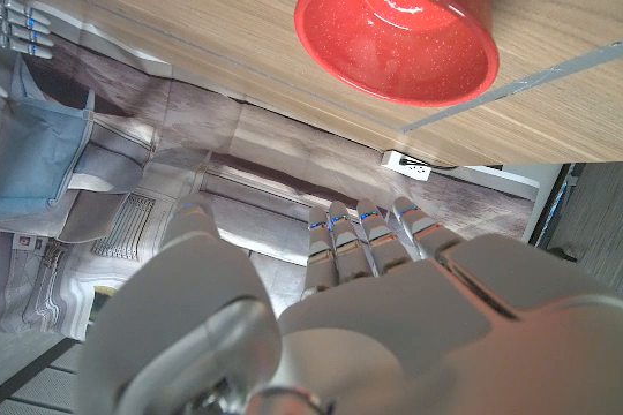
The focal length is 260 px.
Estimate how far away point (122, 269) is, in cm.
77.3
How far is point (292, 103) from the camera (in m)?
0.681
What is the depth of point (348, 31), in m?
0.251
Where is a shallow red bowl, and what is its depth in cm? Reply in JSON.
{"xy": [408, 50], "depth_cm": 25.6}
